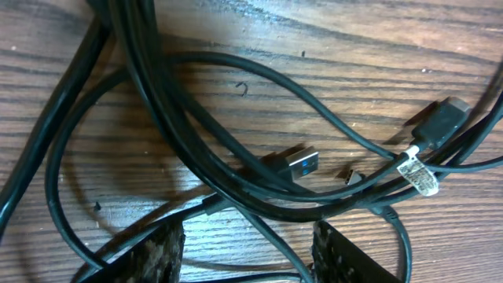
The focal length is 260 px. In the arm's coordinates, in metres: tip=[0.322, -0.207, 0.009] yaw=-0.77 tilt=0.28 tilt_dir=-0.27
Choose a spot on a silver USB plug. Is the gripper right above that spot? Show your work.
Silver USB plug: pixel (302, 160)
Spot straight below the gripper: (241, 210)
Gap right in the image: about 0.025 m
Gap up in the image: about 0.023 m
Image right, in the arm's axes = (cos(yaw), sin(yaw)) = (cos(-0.77), sin(-0.77)) = (0.718, -0.696)
Image up, in the arm's axes = (-sin(yaw), cos(yaw)) = (0.696, 0.718)
Move = gap right * image right + gap up * image up = 0.025 * (0.718, -0.696) + 0.023 * (0.696, 0.718) = (0.034, -0.001) m
Target = tip + move = (0.322, -0.207) + (0.034, -0.001) = (0.356, -0.208) m
Distance to move = sqrt(0.034^2 + (-0.001)^2) = 0.034 m
Lined up (within 0.02 m)? 0.034 >= 0.02, so no
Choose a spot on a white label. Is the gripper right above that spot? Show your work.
White label: pixel (416, 173)
Spot straight below the gripper: (241, 210)
Gap right in the image: about 0.072 m
Gap up in the image: about 0.017 m
Image right, in the arm's axes = (cos(yaw), sin(yaw)) = (cos(-0.77), sin(-0.77)) = (0.718, -0.696)
Image up, in the arm's axes = (-sin(yaw), cos(yaw)) = (0.696, 0.718)
Move = gap right * image right + gap up * image up = 0.072 * (0.718, -0.696) + 0.017 * (0.696, 0.718) = (0.064, -0.038) m
Target = tip + move = (0.322, -0.207) + (0.064, -0.038) = (0.386, -0.245) m
Distance to move = sqrt(0.064^2 + (-0.038)^2) = 0.074 m
Lined up (within 0.02 m)? 0.074 >= 0.02, so no
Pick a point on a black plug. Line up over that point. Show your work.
Black plug: pixel (444, 120)
Spot straight below the gripper: (241, 210)
Gap right in the image: about 0.088 m
Gap up in the image: about 0.038 m
Image right, in the arm's axes = (cos(yaw), sin(yaw)) = (cos(-0.77), sin(-0.77)) = (0.718, -0.696)
Image up, in the arm's axes = (-sin(yaw), cos(yaw)) = (0.696, 0.718)
Move = gap right * image right + gap up * image up = 0.088 * (0.718, -0.696) + 0.038 * (0.696, 0.718) = (0.090, -0.034) m
Target = tip + move = (0.322, -0.207) + (0.090, -0.034) = (0.412, -0.241) m
Distance to move = sqrt(0.090^2 + (-0.034)^2) = 0.096 m
Lined up before moving (within 0.02 m)? 0.096 >= 0.02, so no
